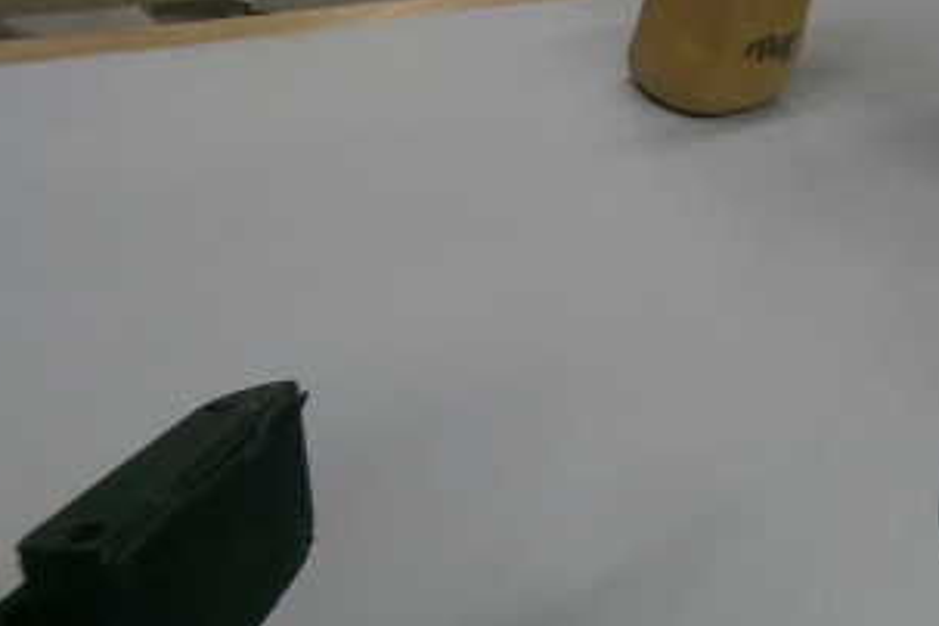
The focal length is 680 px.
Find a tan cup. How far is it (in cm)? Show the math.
Pixel: (717, 41)
Edge pixels: (630, 54), (797, 54)
Size in pixels = 797 − 630 = 167 px
Real size ≈ 8.0 cm
Depth = focal length × real size ÷ size in pixels = 680 × 8.0 ÷ 167 = 32.6 cm
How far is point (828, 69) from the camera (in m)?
0.393
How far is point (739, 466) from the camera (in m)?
0.177
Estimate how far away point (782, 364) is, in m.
0.206
